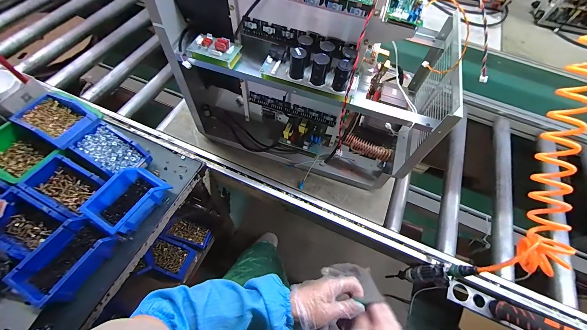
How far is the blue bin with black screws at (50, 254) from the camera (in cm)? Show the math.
Edges: (23, 298), (95, 226)
Real span ≈ 21.3 cm
Span in pixels = sqrt((95 - 23)^2 + (298 - 226)^2) = 102 px
Focal length ≈ 250 px
Depth = focal length * real span / span in pixels = 250 * 21.3 / 102 = 52.2 cm
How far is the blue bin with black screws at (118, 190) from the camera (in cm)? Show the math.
Edges: (151, 172), (100, 226)
Real span ≈ 17.7 cm
Span in pixels = sqrt((151 - 100)^2 + (226 - 172)^2) = 74 px
Depth = focal length * real span / span in pixels = 250 * 17.7 / 74 = 59.8 cm
